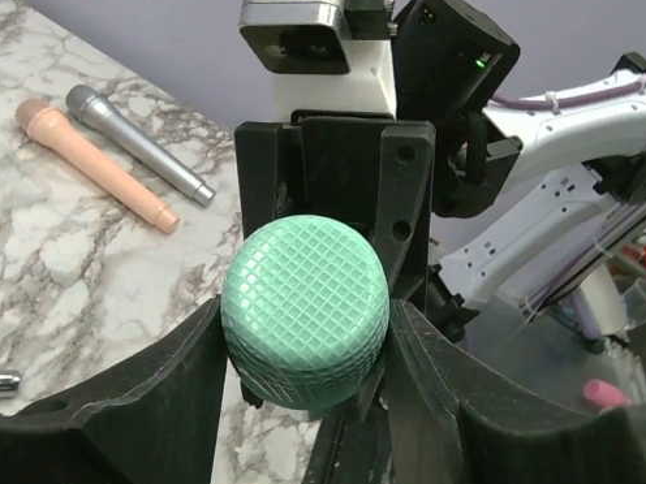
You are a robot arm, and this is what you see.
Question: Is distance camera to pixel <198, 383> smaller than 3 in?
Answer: no

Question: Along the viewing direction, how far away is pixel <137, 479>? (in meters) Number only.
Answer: 0.072

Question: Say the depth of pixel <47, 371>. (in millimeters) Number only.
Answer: 460

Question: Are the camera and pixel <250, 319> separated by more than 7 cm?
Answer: yes

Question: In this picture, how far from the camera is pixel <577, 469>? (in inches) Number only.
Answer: 1.5

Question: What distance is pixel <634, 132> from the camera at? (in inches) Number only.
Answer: 17.1

